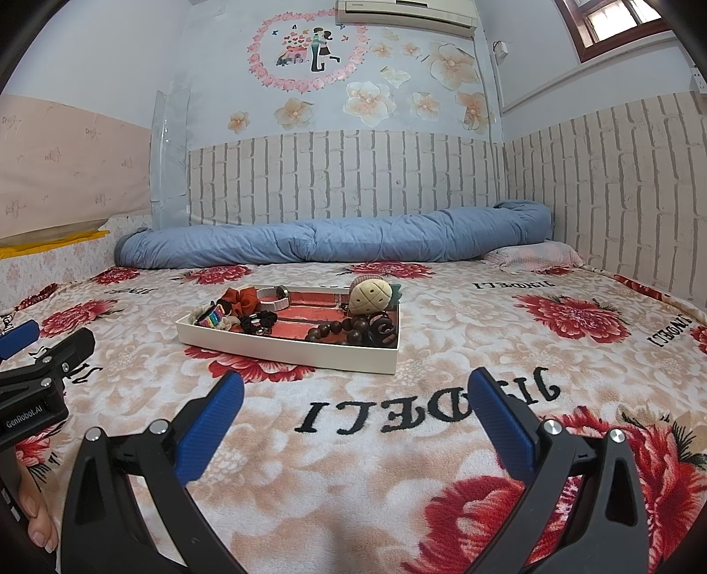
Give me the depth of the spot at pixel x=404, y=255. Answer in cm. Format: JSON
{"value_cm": 97.2}

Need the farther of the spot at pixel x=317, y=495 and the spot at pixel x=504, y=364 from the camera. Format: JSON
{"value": "spot at pixel x=504, y=364"}

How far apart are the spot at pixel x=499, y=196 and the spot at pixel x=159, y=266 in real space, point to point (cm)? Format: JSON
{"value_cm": 179.6}

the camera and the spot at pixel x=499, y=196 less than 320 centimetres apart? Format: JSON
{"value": true}

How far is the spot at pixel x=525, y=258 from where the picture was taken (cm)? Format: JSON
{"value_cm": 84.7}

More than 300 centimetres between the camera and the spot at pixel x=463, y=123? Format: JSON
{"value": false}

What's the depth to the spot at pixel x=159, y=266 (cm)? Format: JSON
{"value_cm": 96.5}

